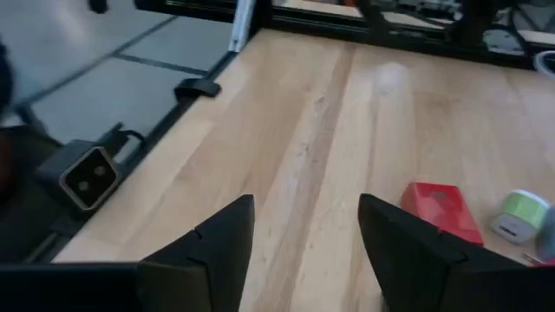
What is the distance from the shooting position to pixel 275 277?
209mm

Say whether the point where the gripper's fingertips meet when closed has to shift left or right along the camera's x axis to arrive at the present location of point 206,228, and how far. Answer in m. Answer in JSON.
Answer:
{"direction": "left", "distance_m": 0.030}

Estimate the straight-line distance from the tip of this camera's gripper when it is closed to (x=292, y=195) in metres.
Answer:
0.15

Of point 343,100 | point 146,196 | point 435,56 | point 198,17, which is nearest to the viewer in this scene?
point 146,196

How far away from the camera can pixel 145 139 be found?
30.8cm

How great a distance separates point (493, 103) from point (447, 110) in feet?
0.24

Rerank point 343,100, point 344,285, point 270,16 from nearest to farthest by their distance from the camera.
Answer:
point 344,285 < point 343,100 < point 270,16

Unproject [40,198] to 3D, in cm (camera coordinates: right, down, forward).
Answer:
(-21.8, 3.8, 25.3)

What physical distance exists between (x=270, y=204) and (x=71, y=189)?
159 millimetres

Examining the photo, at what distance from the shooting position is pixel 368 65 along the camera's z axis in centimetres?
43.8

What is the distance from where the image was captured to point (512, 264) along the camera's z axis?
0.183ft

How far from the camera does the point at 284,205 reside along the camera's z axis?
0.833 feet

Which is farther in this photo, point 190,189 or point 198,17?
point 198,17

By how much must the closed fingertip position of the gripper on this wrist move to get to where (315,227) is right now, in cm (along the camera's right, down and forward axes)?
(2.0, 4.2, 13.0)

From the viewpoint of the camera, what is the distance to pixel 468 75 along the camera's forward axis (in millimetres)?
424

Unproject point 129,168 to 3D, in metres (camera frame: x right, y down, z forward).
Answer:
(-0.149, 0.012, 0.278)

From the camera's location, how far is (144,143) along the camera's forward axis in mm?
305

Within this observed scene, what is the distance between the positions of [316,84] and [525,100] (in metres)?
0.29

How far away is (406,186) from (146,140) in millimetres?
277

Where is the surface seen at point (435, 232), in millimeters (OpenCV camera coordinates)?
(40, 19, 70)

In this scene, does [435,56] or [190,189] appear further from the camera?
[435,56]

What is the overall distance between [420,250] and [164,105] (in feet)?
1.14

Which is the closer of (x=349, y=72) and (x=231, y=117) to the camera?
(x=231, y=117)

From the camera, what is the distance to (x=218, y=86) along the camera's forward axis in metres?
0.37

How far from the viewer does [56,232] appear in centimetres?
22.8

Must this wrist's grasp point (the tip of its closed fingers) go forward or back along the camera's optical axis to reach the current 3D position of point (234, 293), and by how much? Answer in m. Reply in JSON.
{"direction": "back", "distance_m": 0.031}

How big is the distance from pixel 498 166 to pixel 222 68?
1.216 feet
